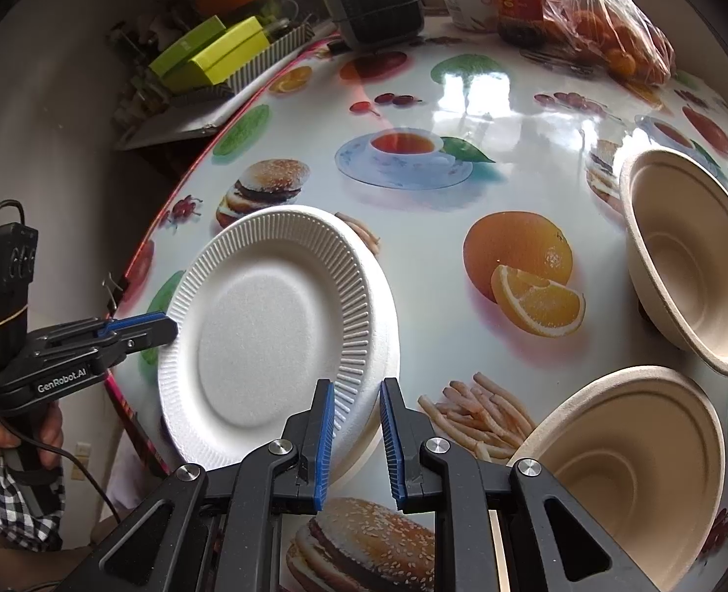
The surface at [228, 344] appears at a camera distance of 17.0 cm.
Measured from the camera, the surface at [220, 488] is 6.2 cm away.
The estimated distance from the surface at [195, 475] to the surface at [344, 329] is 9.2 cm.
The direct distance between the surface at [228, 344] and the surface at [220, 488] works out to 12.0 cm.
